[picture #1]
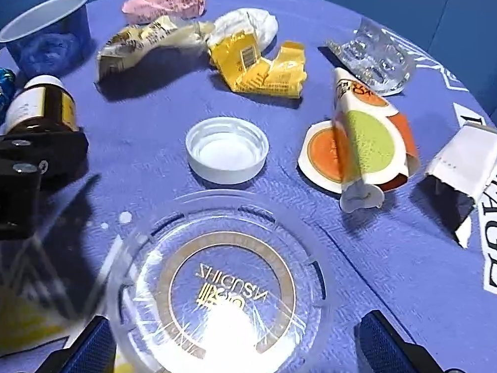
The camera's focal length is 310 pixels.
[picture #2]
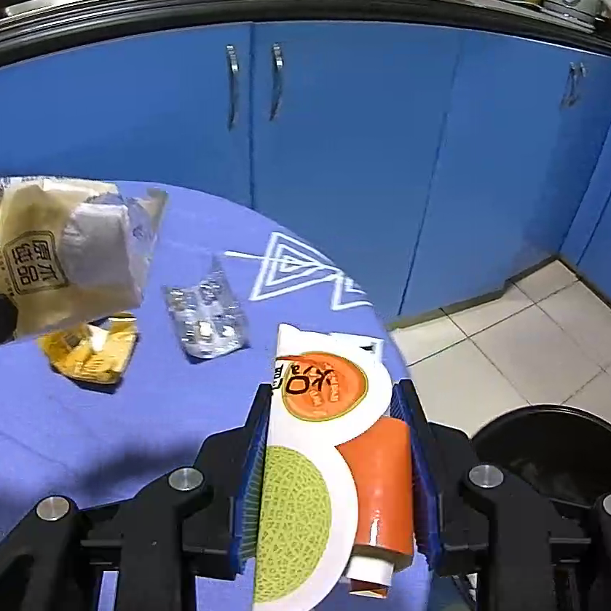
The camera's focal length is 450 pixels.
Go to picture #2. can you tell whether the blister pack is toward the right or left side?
left
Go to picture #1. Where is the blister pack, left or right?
right
